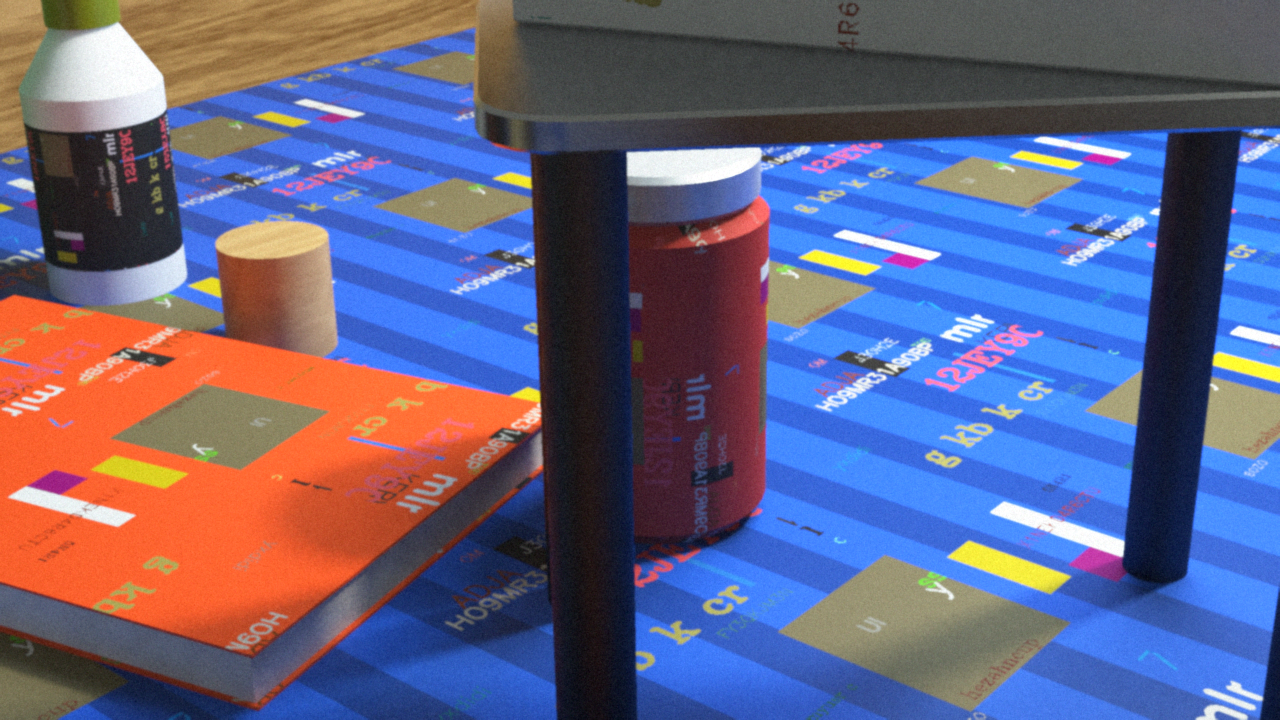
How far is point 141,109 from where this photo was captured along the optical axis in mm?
731

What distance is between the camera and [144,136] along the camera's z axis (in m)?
0.736

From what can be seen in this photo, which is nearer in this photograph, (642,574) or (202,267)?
(642,574)

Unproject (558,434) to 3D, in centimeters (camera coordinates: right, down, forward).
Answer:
(-1.8, 1.6, 38.9)

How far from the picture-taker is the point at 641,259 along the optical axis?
51.6 cm

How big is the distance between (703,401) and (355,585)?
0.378 ft

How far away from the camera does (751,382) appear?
54.8cm

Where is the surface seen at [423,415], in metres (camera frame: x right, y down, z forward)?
(-0.073, 0.019, 0.608)

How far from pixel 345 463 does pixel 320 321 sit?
0.426ft

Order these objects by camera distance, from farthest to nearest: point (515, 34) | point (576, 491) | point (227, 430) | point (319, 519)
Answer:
1. point (227, 430)
2. point (319, 519)
3. point (515, 34)
4. point (576, 491)

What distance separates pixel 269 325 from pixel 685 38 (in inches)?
12.39

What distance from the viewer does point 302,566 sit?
20.31 inches

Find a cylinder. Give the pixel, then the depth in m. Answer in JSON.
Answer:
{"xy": [278, 286], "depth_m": 0.677}

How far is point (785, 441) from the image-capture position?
625mm

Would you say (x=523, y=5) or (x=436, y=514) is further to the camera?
(x=436, y=514)

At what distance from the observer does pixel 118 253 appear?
74.5 cm

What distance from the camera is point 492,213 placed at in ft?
2.800

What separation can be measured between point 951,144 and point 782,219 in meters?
0.151
